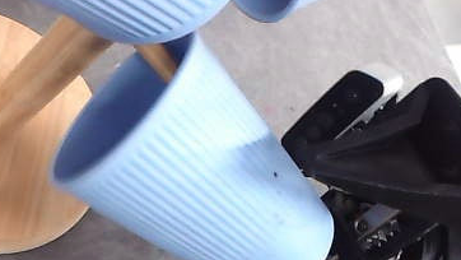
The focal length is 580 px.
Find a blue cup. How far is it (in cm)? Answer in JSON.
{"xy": [177, 161], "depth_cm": 19.5}
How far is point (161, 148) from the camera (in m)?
0.19
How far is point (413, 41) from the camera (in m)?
0.81
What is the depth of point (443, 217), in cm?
22.2
